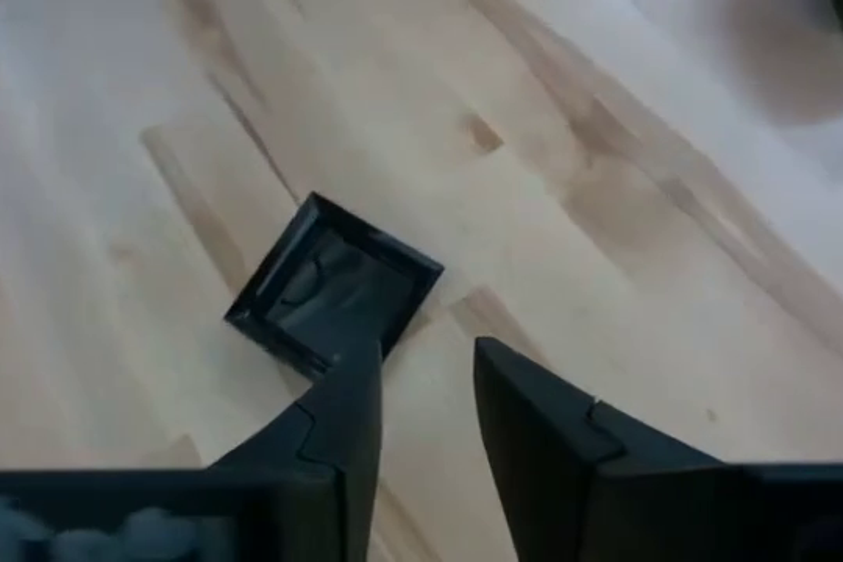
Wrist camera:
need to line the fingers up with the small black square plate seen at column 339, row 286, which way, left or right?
For the small black square plate seen at column 339, row 286, it's left.
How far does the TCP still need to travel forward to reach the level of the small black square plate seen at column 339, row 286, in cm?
Approximately 9.0 cm.
